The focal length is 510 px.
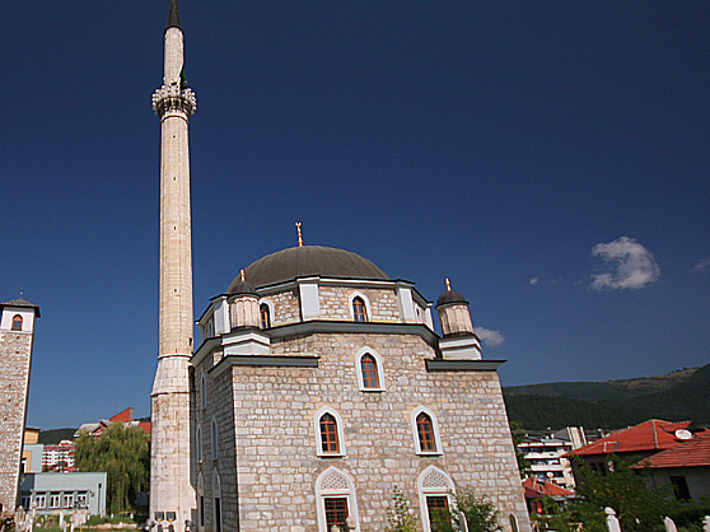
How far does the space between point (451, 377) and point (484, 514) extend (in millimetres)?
3833

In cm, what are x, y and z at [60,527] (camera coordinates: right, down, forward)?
(-1227, 1091, 2077)

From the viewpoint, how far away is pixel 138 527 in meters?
22.0

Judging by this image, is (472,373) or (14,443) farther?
(14,443)

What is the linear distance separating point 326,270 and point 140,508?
24502 millimetres

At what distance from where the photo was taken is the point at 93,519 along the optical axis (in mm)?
25489

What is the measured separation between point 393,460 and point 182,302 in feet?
34.4

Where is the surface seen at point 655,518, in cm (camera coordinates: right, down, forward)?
(696, 587, 1226)

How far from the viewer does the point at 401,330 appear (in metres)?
16.0

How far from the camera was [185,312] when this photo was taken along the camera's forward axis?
65.1 ft

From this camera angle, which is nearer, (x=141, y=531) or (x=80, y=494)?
(x=141, y=531)

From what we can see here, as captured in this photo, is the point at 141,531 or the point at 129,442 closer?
the point at 141,531

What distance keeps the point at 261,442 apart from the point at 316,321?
3.77m

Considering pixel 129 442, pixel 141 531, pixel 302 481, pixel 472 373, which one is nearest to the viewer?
pixel 302 481

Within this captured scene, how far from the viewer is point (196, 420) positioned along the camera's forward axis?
58.7 feet

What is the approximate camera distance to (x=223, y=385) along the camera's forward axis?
14694mm

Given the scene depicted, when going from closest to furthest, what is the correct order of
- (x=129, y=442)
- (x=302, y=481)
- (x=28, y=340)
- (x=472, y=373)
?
(x=302, y=481)
(x=472, y=373)
(x=28, y=340)
(x=129, y=442)

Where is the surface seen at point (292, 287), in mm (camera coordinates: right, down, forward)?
(-2071, 703, 16669)

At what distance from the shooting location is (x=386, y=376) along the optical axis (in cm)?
1531

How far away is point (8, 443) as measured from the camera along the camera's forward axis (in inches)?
875

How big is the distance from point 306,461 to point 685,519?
40.1ft

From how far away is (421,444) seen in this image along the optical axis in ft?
48.8

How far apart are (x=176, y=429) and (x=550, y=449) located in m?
61.3
